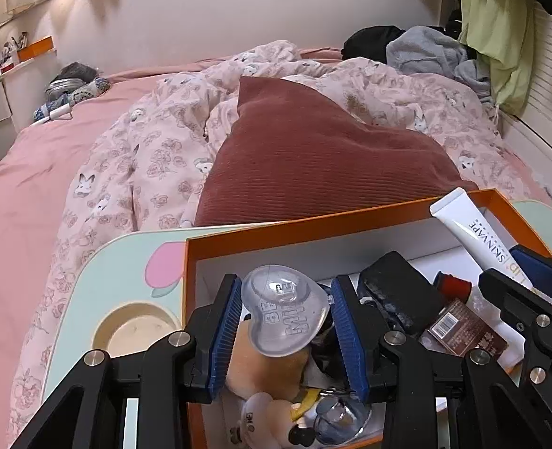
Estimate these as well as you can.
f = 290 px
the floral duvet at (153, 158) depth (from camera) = 48.8 centimeters
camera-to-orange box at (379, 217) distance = 18.4 centimeters
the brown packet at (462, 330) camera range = 15.4 centimeters
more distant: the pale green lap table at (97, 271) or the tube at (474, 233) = the pale green lap table
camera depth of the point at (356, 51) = 95.8 centimeters
